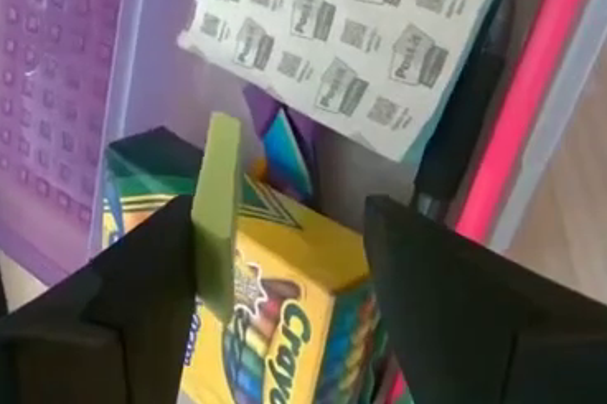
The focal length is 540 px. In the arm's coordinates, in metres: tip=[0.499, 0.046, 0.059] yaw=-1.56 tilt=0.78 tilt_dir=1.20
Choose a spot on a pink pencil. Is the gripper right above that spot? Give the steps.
Pink pencil: pixel (536, 50)
Where the gripper would land: (284, 221)
Gap right in the picture ≈ 0.033 m
Gap up in the picture ≈ 0.036 m
Picture right, in the arm's axes = (cos(yaw), sin(yaw)) = (cos(-1.56), sin(-1.56)) = (0.011, -1.000)
Picture up, in the arm's axes = (-sin(yaw), cos(yaw)) = (1.000, 0.011)
Move = gap right × picture right + gap up × picture up = 0.033 × (0.011, -1.000) + 0.036 × (1.000, 0.011) = (0.036, -0.033) m
Goal = tip + move = (0.499, 0.046) + (0.036, -0.033) = (0.535, 0.013) m
Length of the move = √(0.036² + (-0.033)²) = 0.049 m
Lined up (within 0.02 m)? 0.049 ≥ 0.02, so no
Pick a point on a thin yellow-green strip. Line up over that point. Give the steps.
Thin yellow-green strip: pixel (218, 215)
Where the gripper would land: (284, 221)
Gap right in the picture ≈ 0.002 m
Gap up in the picture ≈ 0.006 m
Picture right, in the arm's axes = (cos(yaw), sin(yaw)) = (cos(-1.56), sin(-1.56)) = (0.011, -1.000)
Picture up, in the arm's axes = (-sin(yaw), cos(yaw)) = (1.000, 0.011)
Move = gap right × picture right + gap up × picture up = 0.002 × (0.011, -1.000) + 0.006 × (1.000, 0.011) = (0.006, -0.002) m
Goal = tip + move = (0.499, 0.046) + (0.006, -0.002) = (0.505, 0.044) m
Length of the move = √(0.006² + (-0.002)²) = 0.006 m
Lined up before moving (within 0.02 m)? 0.006 < 0.02, so yes
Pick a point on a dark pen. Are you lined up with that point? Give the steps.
Dark pen: pixel (465, 109)
Where the gripper would land: (284, 221)
Gap right in the picture ≈ 0.018 m
Gap up in the picture ≈ 0.022 m
Picture right, in the arm's axes = (cos(yaw), sin(yaw)) = (cos(-1.56), sin(-1.56)) = (0.011, -1.000)
Picture up, in the arm's axes = (-sin(yaw), cos(yaw)) = (1.000, 0.011)
Move = gap right × picture right + gap up × picture up = 0.018 × (0.011, -1.000) + 0.022 × (1.000, 0.011) = (0.022, -0.018) m
Goal = tip + move = (0.499, 0.046) + (0.022, -0.018) = (0.521, 0.028) m
Length of the move = √(0.022² + (-0.018)²) = 0.028 m
Lined up (within 0.02 m)? 0.028 ≥ 0.02, so no
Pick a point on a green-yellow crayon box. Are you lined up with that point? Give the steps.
Green-yellow crayon box: pixel (271, 320)
Where the gripper would land: (284, 221)
Gap right in the picture ≈ -0.020 m
Gap up in the picture ≈ -0.035 m
Picture right, in the arm's axes = (cos(yaw), sin(yaw)) = (cos(-1.56), sin(-1.56)) = (0.011, -1.000)
Picture up, in the arm's axes = (-sin(yaw), cos(yaw)) = (1.000, 0.011)
Move = gap right × picture right + gap up × picture up = -0.020 × (0.011, -1.000) + (-0.035) × (1.000, 0.011) = (-0.035, 0.020) m
Goal = tip + move = (0.499, 0.046) + (-0.035, 0.020) = (0.464, 0.066) m
Length of the move = √((-0.035)² + 0.020²) = 0.040 m
Lined up (within 0.02 m)? 0.040 ≥ 0.02, so no
